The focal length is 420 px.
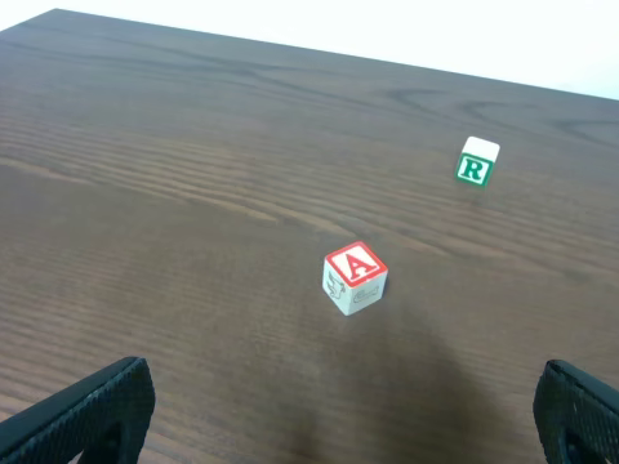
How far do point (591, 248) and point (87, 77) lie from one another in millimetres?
549

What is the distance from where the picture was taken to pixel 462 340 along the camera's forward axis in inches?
10.21

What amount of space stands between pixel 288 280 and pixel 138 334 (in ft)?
0.321

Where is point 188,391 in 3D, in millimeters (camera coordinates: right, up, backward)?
(-66, -87, -234)

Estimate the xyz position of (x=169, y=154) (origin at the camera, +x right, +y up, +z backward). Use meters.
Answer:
(-0.127, 0.071, -0.394)

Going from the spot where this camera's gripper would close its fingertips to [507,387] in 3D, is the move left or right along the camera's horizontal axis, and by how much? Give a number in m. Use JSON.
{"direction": "right", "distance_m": 0.110}

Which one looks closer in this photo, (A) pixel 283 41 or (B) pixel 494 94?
(B) pixel 494 94

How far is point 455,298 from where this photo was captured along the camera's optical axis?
0.284 meters

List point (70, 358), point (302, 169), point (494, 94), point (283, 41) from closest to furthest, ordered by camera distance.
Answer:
point (70, 358) → point (302, 169) → point (494, 94) → point (283, 41)

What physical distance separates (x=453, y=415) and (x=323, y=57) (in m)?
0.490

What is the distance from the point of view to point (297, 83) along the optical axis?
0.513 metres

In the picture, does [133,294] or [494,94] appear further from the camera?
[494,94]

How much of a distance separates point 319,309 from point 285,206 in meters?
0.105

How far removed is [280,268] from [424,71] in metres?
0.396

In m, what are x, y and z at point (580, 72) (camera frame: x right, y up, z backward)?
(0.364, 0.214, -0.532)

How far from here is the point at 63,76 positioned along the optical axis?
1.634 feet

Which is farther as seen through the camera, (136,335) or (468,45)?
(468,45)

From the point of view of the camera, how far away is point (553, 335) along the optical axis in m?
0.262

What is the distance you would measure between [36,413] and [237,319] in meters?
0.200

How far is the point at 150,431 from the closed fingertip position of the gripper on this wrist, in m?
0.166

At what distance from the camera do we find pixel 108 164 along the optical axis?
0.381 metres

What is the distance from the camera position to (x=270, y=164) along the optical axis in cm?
38.8

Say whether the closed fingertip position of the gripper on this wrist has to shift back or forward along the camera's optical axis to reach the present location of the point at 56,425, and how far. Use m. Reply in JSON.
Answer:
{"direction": "back", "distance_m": 0.027}

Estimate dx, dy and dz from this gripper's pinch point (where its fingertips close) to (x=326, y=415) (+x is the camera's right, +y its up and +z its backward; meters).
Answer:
(0.003, -0.065, -0.130)

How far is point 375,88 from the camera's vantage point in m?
0.511

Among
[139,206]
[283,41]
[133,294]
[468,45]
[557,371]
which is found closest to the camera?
[557,371]

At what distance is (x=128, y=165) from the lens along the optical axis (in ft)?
1.248
